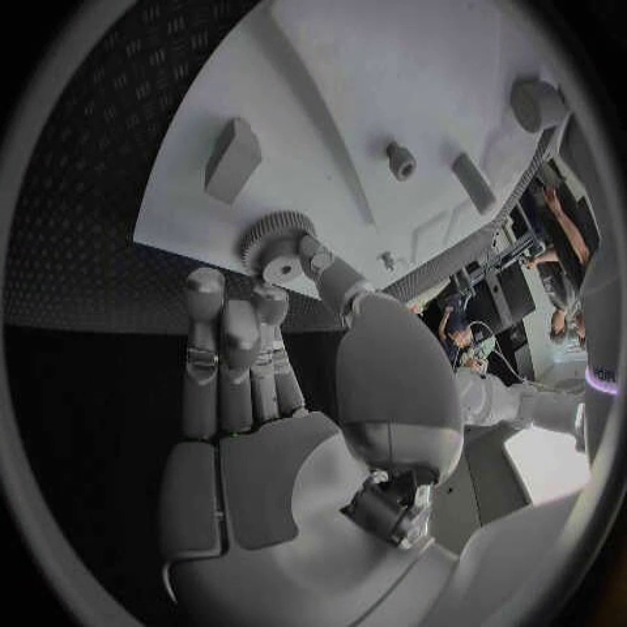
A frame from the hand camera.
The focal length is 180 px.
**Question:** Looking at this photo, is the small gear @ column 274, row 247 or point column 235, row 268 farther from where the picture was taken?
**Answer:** point column 235, row 268

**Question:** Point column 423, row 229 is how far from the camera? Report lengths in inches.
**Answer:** 7.2 inches

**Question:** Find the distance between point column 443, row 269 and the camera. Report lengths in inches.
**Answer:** 17.3 inches

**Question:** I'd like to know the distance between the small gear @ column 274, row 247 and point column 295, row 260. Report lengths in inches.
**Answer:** 0.7 inches

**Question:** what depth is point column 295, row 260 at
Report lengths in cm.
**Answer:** 12.0 centimetres

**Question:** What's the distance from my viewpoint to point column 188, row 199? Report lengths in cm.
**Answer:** 7.1 centimetres

